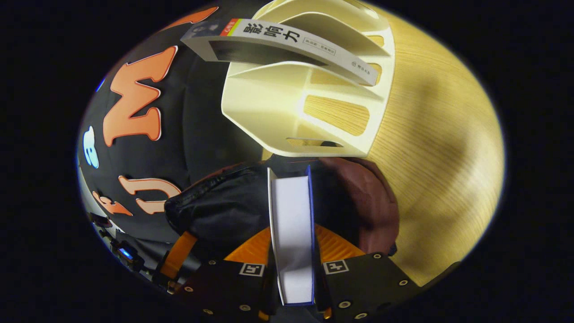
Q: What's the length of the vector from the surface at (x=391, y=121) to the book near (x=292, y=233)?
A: 7.2 inches
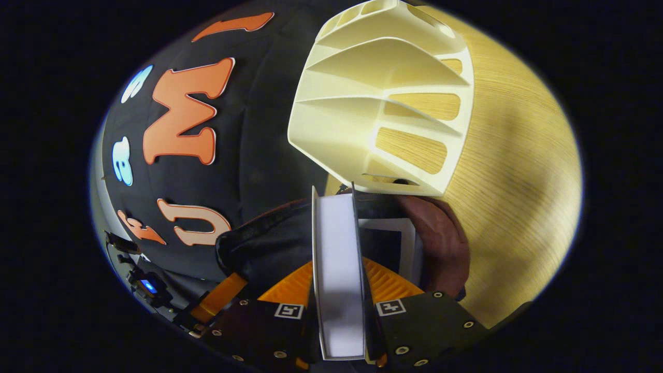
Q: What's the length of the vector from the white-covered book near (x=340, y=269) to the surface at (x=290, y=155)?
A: 17.7 inches
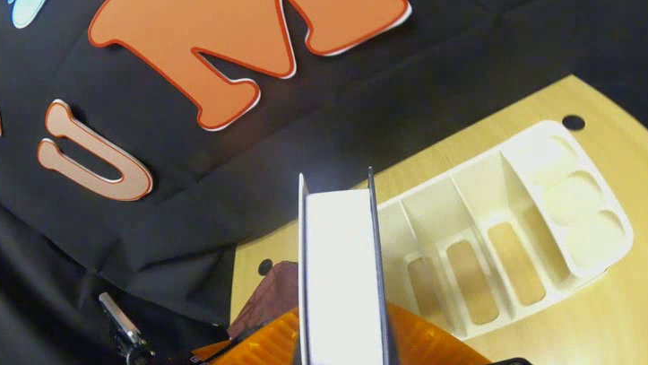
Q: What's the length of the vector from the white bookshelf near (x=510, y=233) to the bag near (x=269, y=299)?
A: 18.7 inches
